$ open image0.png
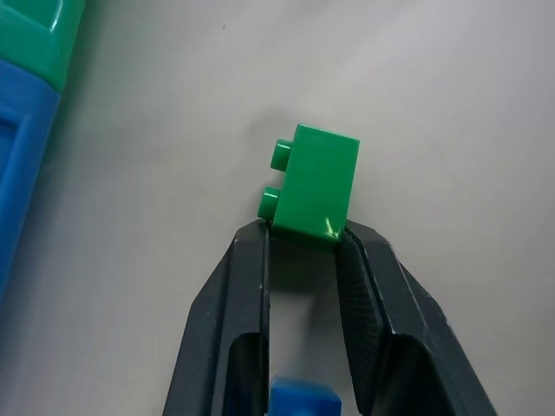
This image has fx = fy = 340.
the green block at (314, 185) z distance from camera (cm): 9.0
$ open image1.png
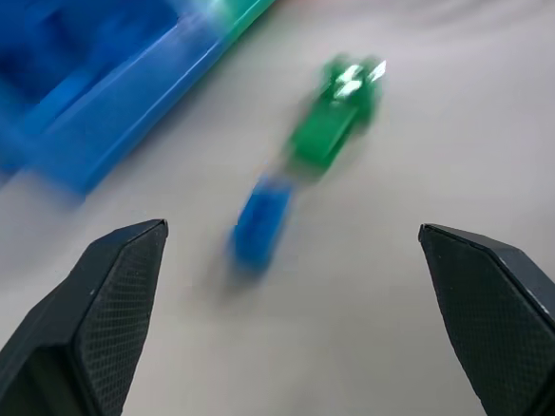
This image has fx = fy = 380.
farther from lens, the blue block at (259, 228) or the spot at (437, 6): spot at (437, 6)
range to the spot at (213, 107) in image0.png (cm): 12.3
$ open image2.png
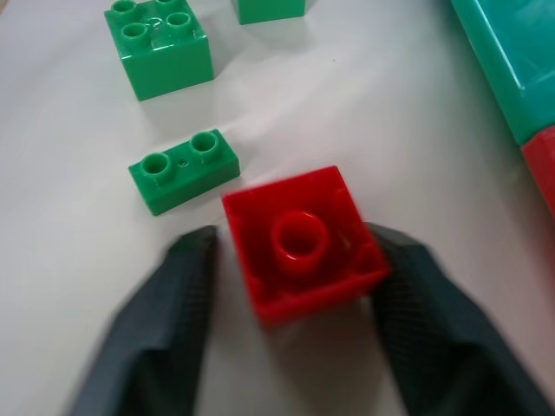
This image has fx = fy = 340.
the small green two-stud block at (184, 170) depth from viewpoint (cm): 10.6
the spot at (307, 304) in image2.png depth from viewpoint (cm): 7.5
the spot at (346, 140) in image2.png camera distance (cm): 12.5
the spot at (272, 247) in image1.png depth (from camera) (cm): 16.3
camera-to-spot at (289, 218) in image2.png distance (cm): 8.9
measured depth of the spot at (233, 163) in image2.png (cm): 10.9
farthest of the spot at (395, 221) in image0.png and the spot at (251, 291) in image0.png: spot at (395, 221) in image0.png
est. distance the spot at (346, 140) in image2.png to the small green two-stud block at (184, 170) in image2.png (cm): 5.9
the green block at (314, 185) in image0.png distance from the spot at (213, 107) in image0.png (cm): 5.5
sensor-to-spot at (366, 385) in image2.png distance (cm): 8.3
